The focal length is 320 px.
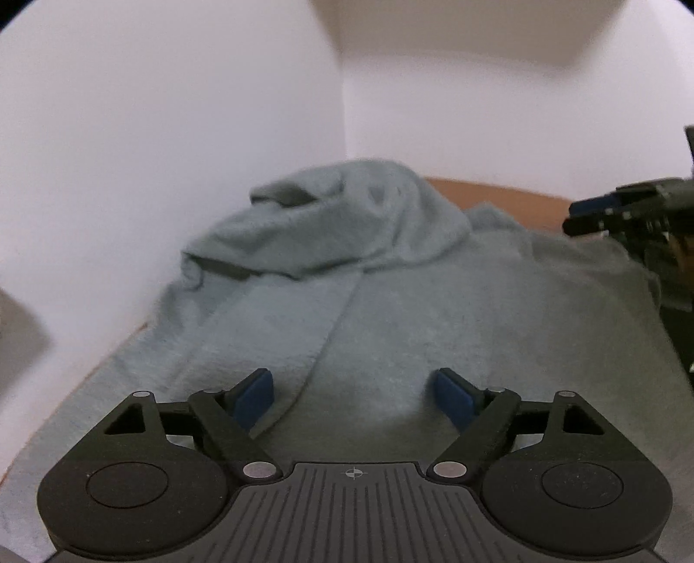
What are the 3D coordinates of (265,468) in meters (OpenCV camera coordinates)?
(-0.018, 0.036, 0.059)

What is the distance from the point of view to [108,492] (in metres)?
0.04

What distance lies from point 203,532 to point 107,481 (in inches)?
1.03

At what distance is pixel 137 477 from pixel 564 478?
8.6cm

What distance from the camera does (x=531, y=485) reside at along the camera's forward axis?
47 millimetres

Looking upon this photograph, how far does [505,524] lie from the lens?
0.128ft

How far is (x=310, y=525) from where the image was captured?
42 mm

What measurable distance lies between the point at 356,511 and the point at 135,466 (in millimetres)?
47

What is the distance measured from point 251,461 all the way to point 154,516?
0.086 ft

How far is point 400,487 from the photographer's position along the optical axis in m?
0.05

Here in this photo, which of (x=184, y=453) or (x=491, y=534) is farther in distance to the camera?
(x=184, y=453)

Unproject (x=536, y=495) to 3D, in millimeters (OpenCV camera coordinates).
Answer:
(34, 37, 44)

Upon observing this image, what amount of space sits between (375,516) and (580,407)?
0.229ft

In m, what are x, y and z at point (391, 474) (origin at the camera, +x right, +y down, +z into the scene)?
(0.008, 0.036, 0.057)

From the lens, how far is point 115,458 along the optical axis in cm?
5.1

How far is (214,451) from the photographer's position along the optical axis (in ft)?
0.22

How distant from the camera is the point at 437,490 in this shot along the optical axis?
51 millimetres

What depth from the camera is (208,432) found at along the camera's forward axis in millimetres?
71
